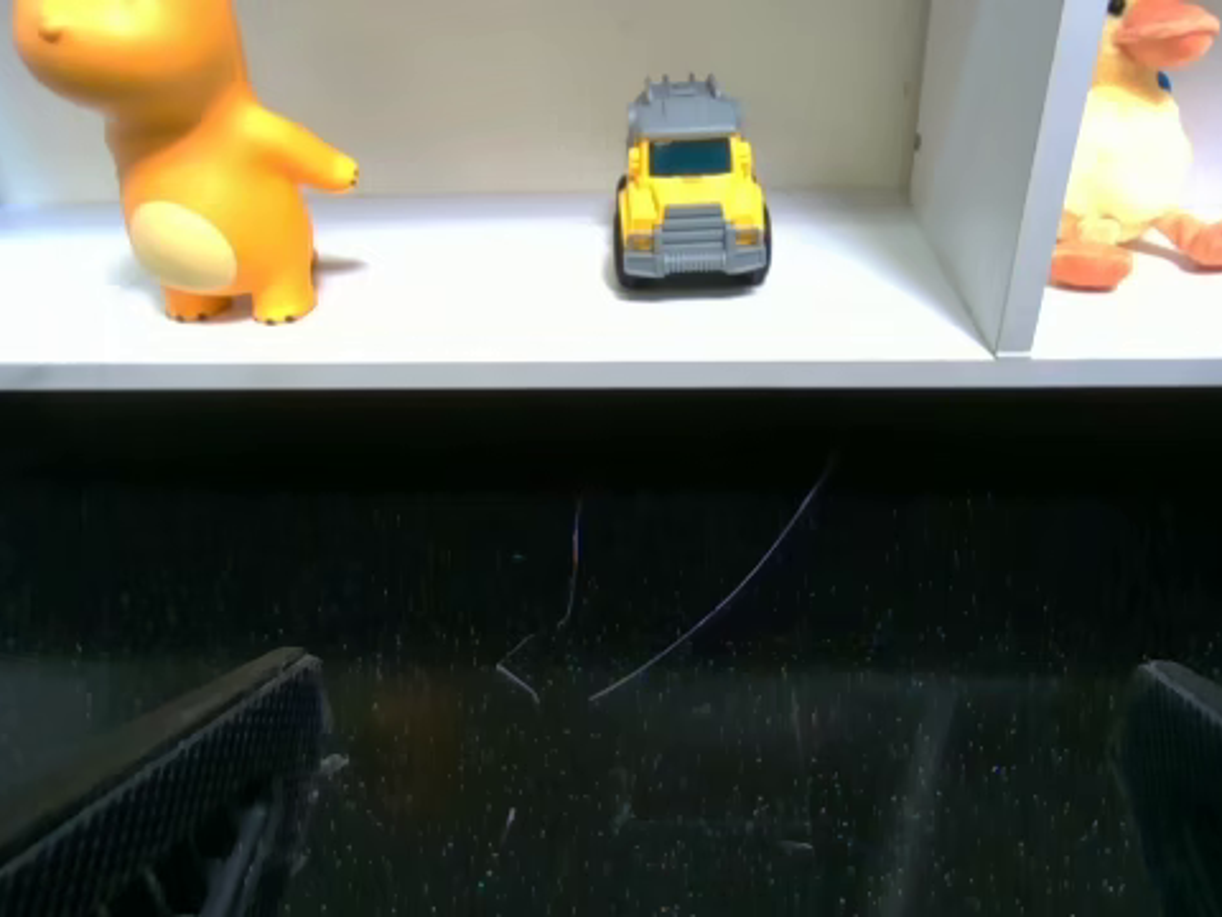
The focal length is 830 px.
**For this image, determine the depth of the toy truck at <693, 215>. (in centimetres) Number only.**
31.6

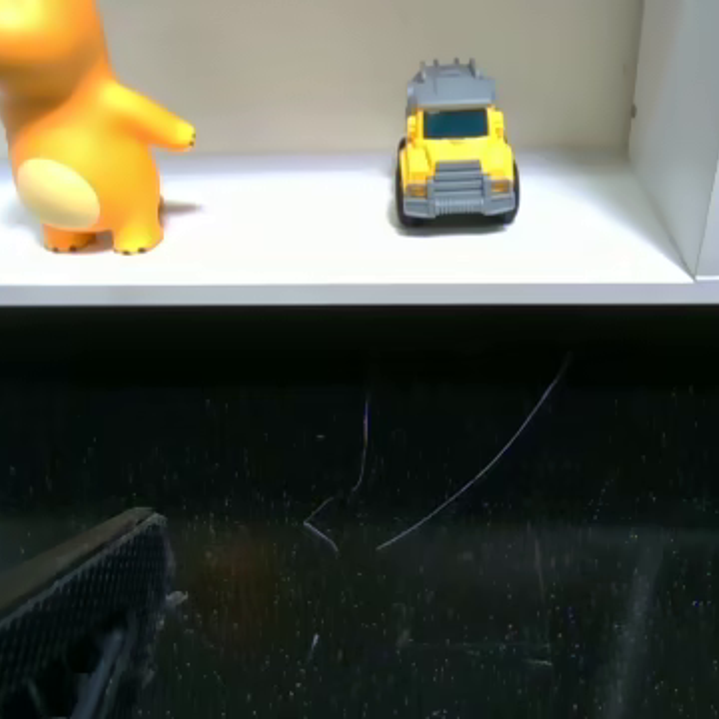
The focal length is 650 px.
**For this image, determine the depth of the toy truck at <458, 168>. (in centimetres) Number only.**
31.6

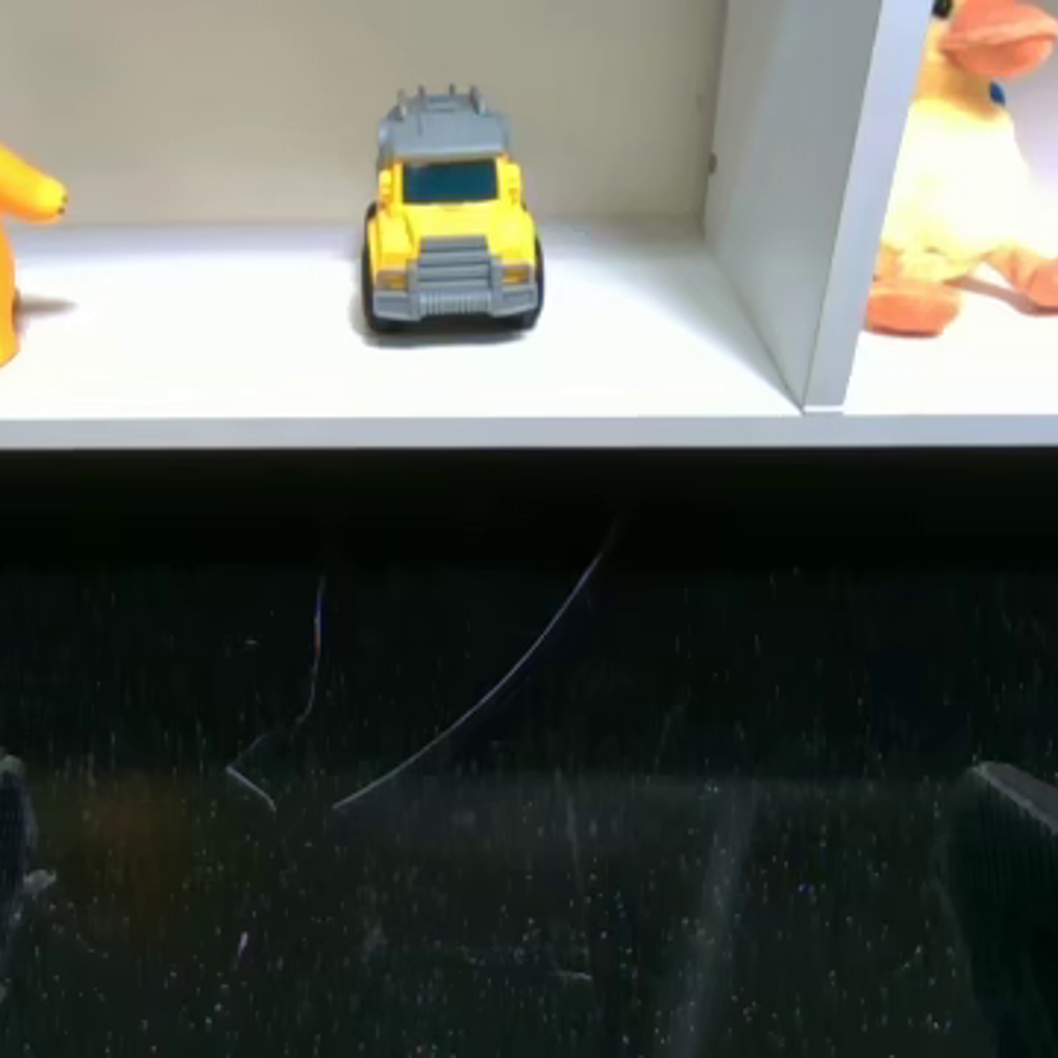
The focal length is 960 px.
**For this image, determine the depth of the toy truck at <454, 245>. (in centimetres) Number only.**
31.6

